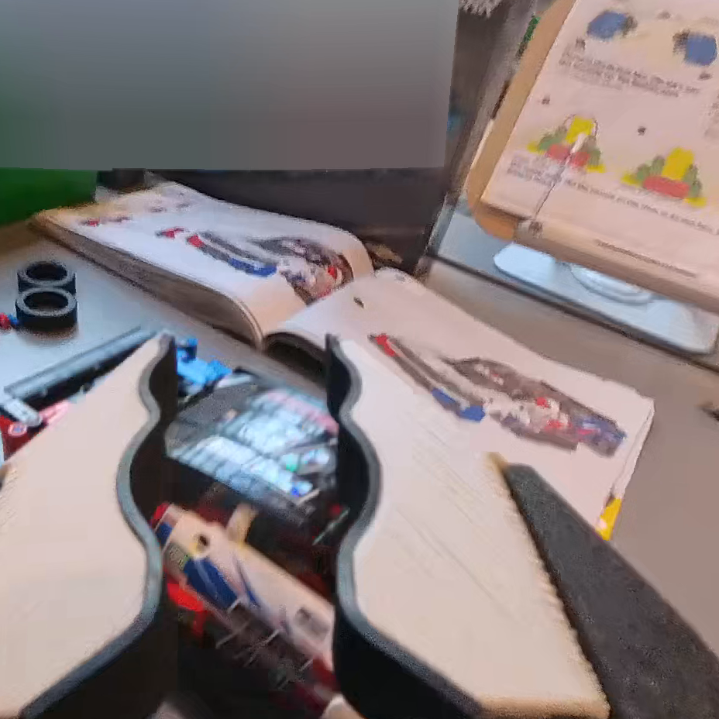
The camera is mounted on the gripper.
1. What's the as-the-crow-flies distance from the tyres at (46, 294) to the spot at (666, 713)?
463 mm
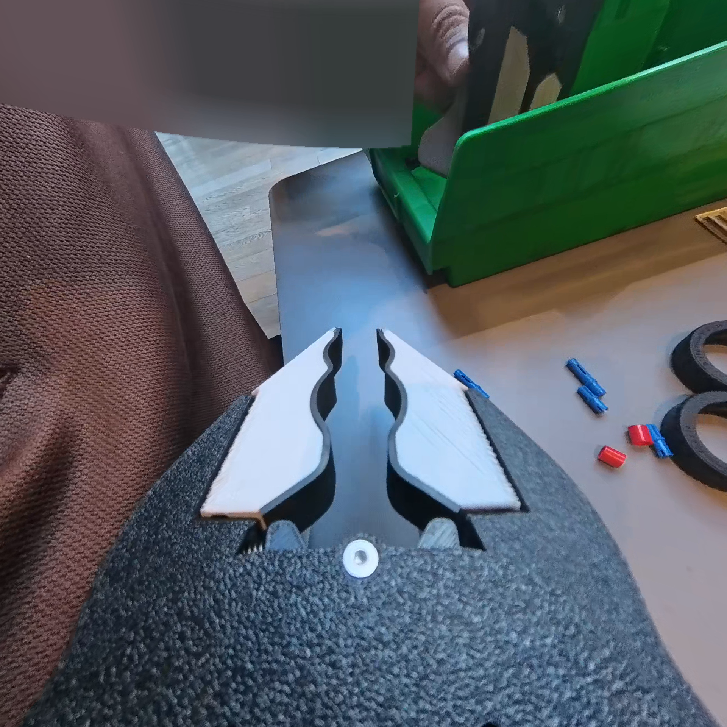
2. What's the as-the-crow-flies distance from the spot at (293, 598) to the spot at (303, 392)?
56 mm
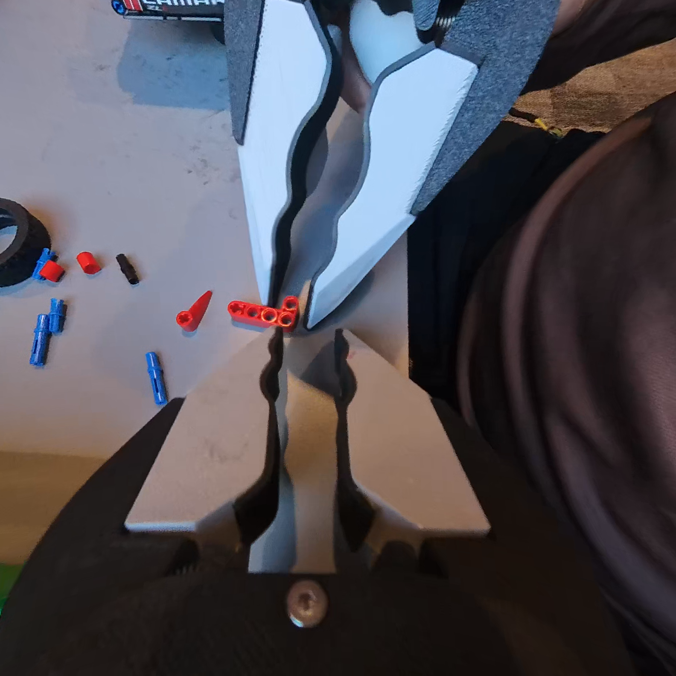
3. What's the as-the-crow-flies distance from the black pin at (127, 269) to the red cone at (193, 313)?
42 mm
